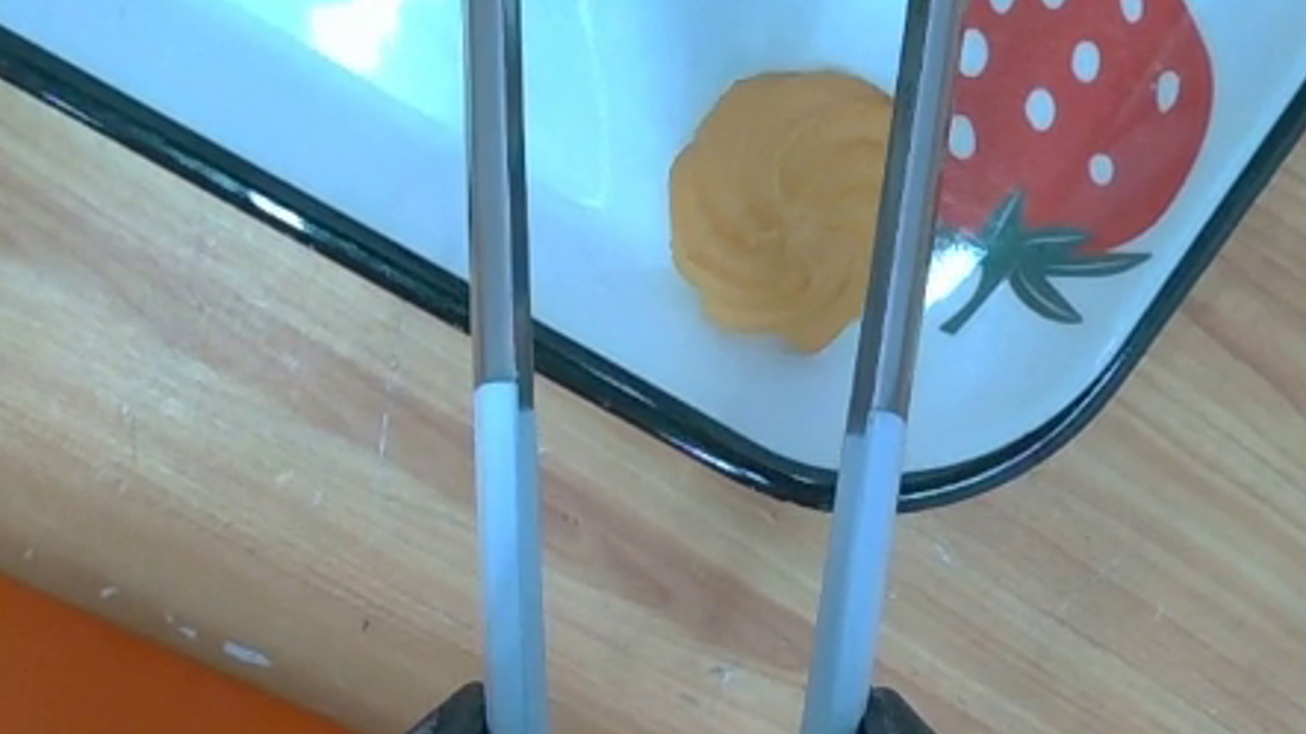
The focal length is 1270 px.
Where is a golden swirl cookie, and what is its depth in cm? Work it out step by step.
Position in the image: (773, 190)
Edge pixels: (753, 332), (792, 72)
Apparent size = √((792 - 753)² + (332 - 72)²) = 263 px
True size ≈ 3.9 cm
Distance from the camera = focal length × true size / apparent size = 1270 × 3.9 / 263 = 18.8 cm
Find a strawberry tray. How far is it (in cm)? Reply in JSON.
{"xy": [207, 7], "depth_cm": 18.5}
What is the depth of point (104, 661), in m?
0.220
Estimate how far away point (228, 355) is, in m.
0.211
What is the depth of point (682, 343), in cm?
20.2
